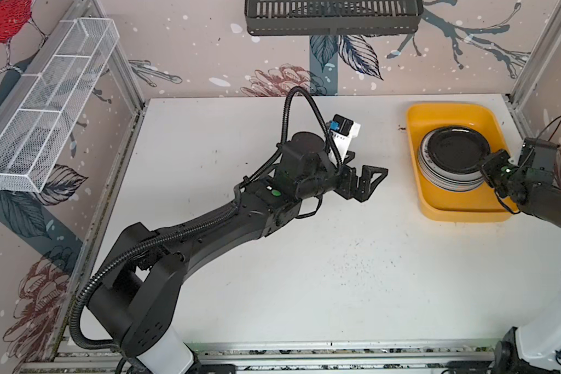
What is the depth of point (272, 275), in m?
0.884
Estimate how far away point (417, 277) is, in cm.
88.5
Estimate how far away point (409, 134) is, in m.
1.054
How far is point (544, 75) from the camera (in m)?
1.151
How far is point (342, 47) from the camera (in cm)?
114.5
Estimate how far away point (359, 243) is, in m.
0.929
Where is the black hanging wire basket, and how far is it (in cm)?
(361, 8), 106.8 cm
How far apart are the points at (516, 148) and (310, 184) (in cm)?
72.5
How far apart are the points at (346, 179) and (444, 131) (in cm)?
44.1
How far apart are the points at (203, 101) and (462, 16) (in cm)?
78.8
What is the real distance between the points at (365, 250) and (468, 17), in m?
0.671
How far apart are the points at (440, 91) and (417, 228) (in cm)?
49.1
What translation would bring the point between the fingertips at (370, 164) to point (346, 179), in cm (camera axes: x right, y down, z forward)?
-5.7, 2.2, -8.6
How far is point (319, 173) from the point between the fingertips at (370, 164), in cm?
14.6
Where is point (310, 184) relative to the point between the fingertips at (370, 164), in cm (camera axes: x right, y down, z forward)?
-12.2, 2.6, -11.7
